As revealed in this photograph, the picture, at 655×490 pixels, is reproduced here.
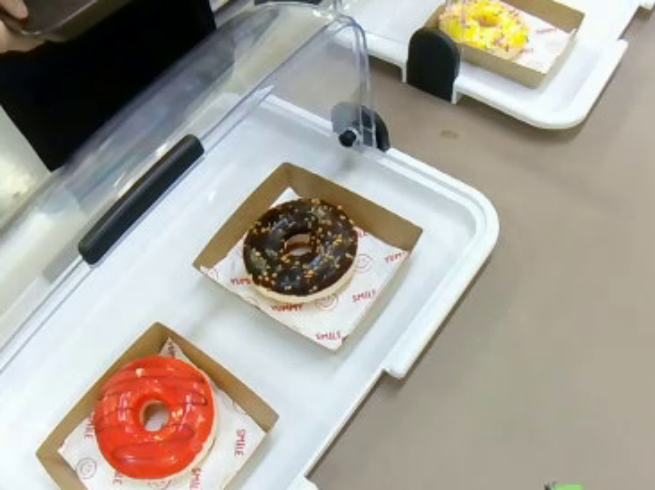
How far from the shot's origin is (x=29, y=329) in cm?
33.2

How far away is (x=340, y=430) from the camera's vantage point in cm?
46.2

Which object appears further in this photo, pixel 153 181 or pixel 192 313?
pixel 192 313

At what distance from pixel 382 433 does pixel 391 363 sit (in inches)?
2.10

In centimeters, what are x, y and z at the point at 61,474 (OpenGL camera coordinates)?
(-20.2, -16.8, -43.7)

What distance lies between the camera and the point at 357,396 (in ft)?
1.525

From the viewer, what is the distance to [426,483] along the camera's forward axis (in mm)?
440

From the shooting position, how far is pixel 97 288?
1.793 ft

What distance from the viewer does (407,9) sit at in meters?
0.722

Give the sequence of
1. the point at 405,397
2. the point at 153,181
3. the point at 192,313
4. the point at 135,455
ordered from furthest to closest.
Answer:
the point at 192,313 > the point at 405,397 > the point at 135,455 > the point at 153,181

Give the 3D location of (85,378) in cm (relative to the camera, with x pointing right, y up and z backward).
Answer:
(-20.1, -10.6, -50.0)

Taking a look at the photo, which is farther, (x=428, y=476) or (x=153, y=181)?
(x=428, y=476)

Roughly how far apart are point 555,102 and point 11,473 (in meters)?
0.603

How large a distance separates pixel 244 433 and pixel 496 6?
526 mm

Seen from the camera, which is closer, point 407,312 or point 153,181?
point 153,181

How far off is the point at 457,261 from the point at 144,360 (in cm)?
25.4

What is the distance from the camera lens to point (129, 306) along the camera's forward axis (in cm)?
53.4

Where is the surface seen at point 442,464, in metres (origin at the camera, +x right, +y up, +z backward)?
(0.084, -0.159, -0.447)

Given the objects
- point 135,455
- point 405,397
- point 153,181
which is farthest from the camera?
point 405,397

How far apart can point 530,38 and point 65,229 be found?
1.797ft

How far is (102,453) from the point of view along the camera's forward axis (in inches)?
17.11

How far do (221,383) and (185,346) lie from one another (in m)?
0.041

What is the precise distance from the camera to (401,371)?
0.460 meters
